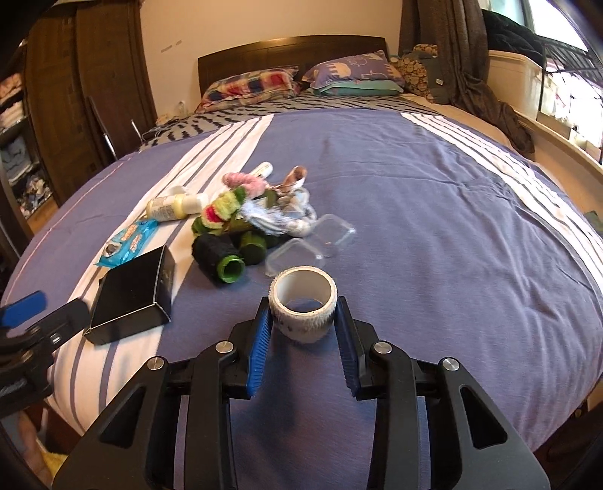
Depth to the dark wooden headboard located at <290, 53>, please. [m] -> 1.282 m
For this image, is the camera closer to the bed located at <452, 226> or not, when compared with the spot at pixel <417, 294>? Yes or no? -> no
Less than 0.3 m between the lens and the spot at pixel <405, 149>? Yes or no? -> no
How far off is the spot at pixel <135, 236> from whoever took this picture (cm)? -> 21.5 cm
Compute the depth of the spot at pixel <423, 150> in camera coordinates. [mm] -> 374 mm
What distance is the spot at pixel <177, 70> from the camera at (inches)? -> 53.1 in
